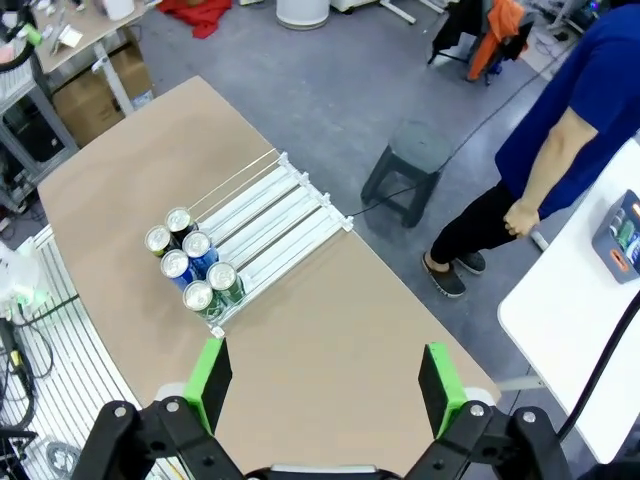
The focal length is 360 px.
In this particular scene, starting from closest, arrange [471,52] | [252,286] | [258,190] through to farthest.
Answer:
[252,286] → [258,190] → [471,52]

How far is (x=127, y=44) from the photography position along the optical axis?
172.2 cm

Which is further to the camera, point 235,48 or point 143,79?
point 235,48

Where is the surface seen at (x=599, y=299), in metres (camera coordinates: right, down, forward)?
(0.780, 0.133, 0.776)

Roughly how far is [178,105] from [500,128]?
6.737 feet

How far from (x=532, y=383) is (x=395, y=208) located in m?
1.120

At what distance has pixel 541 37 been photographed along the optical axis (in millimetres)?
2664

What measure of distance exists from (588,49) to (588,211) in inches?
21.10

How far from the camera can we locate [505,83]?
229.9cm

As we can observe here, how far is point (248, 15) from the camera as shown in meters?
2.389

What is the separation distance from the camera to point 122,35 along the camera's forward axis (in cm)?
174.1

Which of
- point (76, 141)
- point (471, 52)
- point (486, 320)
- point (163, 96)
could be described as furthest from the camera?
point (471, 52)

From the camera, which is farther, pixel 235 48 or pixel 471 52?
pixel 235 48

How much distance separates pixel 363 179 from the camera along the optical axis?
1.900 metres

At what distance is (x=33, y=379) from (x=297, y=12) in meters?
2.590

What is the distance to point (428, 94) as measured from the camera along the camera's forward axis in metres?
2.164

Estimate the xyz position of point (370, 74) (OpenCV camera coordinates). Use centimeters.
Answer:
(34.8, -118.1, 219.2)

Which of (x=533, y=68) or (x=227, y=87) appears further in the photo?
(x=533, y=68)

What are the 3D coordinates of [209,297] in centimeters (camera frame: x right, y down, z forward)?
(-18.5, 7.8, 59.0)

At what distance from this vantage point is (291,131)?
198.7 centimetres

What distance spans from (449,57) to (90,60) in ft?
7.786

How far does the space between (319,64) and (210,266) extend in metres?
2.048

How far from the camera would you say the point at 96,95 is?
5.352 feet
